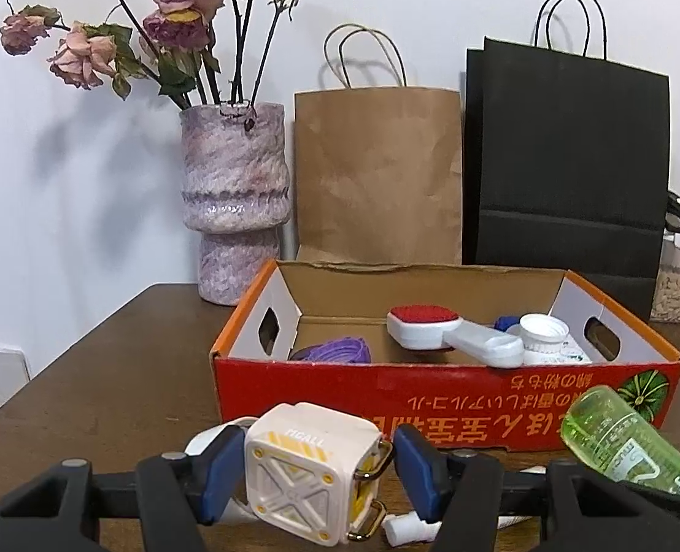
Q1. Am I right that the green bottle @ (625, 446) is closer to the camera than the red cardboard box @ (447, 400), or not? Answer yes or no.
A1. yes

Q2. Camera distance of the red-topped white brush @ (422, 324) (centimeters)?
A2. 36

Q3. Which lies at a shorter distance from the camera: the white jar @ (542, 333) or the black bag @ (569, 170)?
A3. white jar

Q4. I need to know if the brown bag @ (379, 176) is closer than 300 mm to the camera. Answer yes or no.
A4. no

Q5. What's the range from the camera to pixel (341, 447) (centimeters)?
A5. 14

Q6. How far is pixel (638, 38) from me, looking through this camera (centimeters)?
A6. 51

